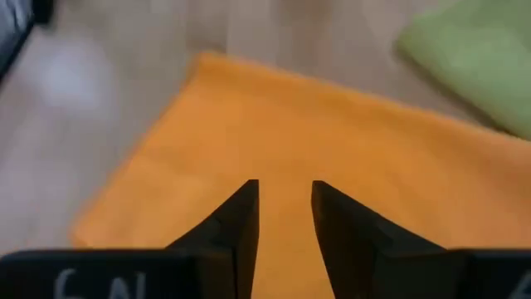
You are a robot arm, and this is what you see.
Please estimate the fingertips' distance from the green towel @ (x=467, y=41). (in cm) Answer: 20.6 centimeters
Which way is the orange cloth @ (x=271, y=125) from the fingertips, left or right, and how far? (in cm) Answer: Left 0.6 centimeters
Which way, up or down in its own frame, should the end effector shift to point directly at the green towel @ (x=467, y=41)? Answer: Up
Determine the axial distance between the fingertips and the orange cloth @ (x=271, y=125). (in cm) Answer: 10.8 centimeters
